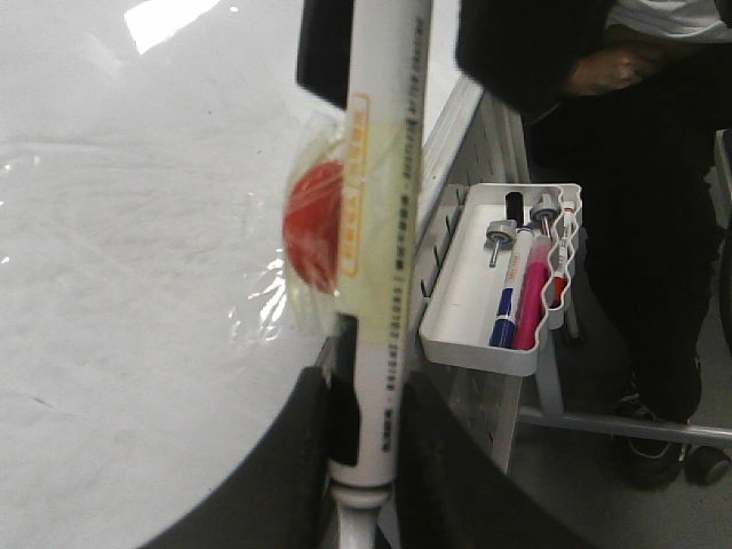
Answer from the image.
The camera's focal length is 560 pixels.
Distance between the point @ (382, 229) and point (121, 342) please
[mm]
approximately 128 millimetres

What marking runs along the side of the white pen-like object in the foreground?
A line of small dark printed text runs along its length.

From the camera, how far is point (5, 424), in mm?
approximately 165 millimetres

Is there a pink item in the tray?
Yes, there is a bright pink item in the tray.

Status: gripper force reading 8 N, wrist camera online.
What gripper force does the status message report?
8 N

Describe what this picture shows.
A white pen-shaped object is held close to the camera over a glossy white surface, with a white tray of markers off to the right and a person in dark trousers beyond it.

